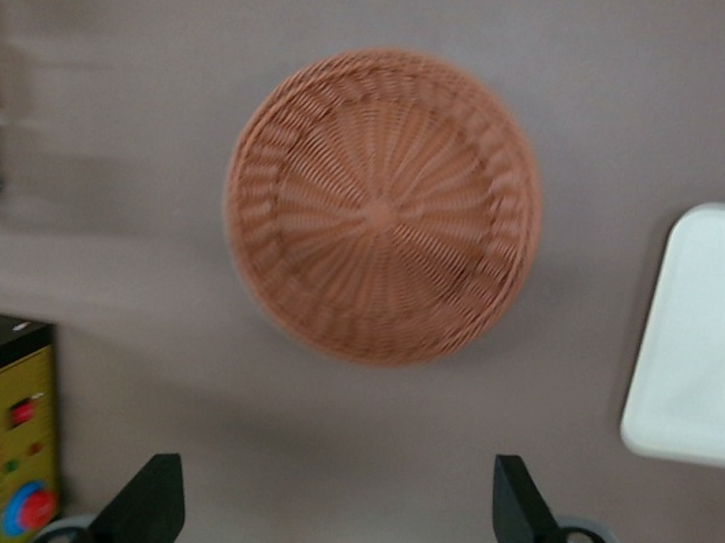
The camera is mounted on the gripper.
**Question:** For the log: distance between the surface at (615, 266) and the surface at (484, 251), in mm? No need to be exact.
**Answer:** approximately 134 mm

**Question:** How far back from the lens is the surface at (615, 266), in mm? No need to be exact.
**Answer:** approximately 524 mm

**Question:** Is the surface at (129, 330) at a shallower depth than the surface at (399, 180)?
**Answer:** nope

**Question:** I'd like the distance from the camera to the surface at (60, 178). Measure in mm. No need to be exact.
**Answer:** approximately 582 mm

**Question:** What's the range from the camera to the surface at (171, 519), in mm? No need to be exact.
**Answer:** approximately 141 mm

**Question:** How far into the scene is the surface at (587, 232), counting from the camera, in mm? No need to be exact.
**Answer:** approximately 520 mm

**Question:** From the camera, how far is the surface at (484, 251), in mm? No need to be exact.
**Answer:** approximately 524 mm

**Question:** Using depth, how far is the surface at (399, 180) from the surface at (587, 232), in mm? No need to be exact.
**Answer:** approximately 195 mm

